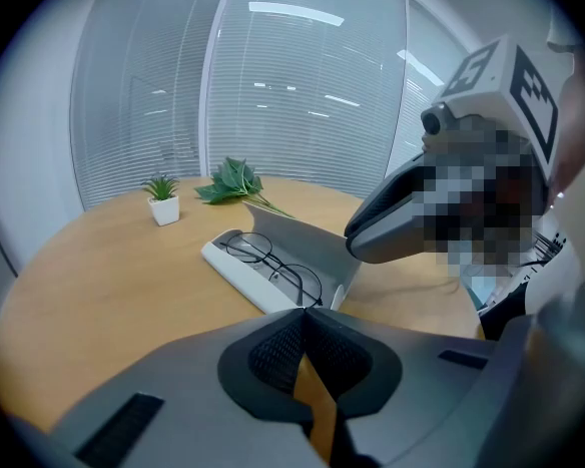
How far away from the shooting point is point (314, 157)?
819mm

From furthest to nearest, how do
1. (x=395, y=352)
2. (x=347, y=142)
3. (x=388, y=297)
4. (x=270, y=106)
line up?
(x=347, y=142) → (x=270, y=106) → (x=388, y=297) → (x=395, y=352)

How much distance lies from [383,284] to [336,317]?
12.0 centimetres

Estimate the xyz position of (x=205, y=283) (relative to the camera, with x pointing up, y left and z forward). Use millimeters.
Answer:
(-52, 94, 148)

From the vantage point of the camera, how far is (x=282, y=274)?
167 millimetres

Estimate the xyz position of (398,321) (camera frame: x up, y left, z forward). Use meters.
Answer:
(-0.091, -0.108, 0.121)

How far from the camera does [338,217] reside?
0.37m

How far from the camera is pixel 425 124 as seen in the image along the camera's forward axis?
0.09 m

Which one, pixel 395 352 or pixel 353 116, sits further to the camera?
pixel 353 116

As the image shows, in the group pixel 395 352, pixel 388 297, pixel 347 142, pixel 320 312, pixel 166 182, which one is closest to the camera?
pixel 395 352

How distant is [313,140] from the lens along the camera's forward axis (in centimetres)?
77.2

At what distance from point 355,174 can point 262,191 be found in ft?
2.33

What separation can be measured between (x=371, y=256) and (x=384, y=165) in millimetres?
1163

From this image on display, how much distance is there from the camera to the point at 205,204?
0.35 metres

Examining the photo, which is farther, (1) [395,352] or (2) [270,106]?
(2) [270,106]

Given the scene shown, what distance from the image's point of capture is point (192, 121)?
58.9cm

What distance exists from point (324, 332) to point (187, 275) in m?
0.16

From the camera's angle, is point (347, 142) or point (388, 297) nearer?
point (388, 297)

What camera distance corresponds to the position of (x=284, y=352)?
73 millimetres

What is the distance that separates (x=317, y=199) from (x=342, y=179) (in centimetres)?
54.4

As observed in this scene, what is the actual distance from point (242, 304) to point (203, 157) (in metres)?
0.82

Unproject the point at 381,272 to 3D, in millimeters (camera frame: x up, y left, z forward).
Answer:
(-55, -126, 191)

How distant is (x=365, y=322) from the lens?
7.6 centimetres
